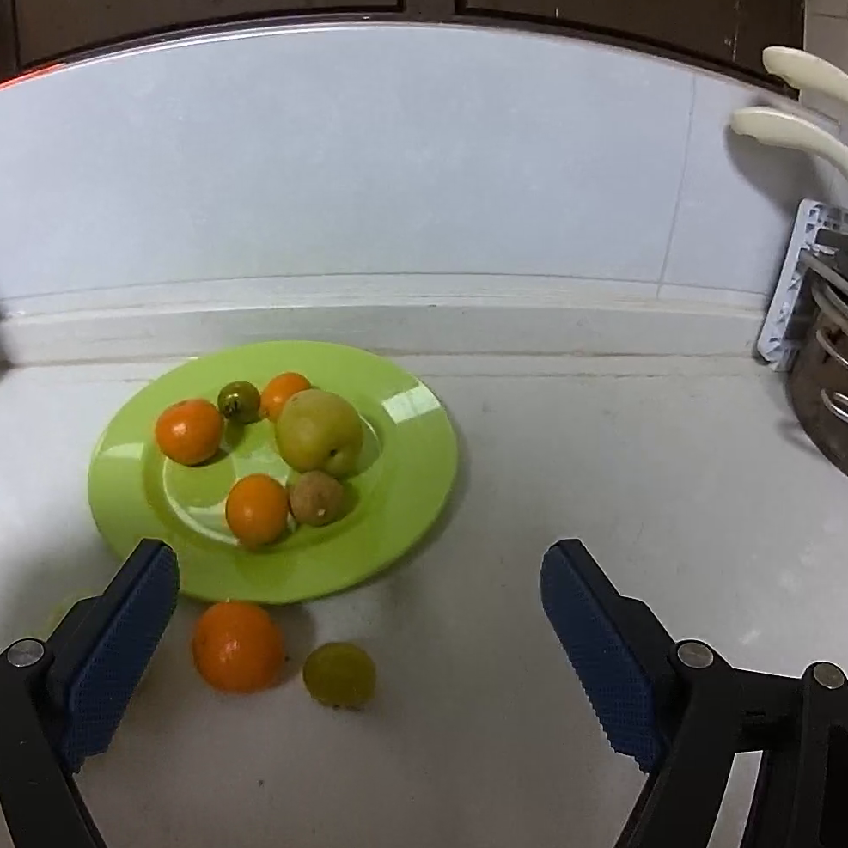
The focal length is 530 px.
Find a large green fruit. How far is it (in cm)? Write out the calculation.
Pixel: (316, 426)
Endpoints: (275, 425), (362, 438)
Size in pixels = √((362 - 275)² + (438 - 425)²) = 88 px
True size ≈ 4.9 cm
Depth = focal length × true size / size in pixels = 530 × 4.9 / 88 = 29.5 cm
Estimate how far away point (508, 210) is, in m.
0.36
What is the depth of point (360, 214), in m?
0.37
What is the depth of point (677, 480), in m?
0.30
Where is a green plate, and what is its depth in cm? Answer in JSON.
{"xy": [402, 485], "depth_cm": 28.8}
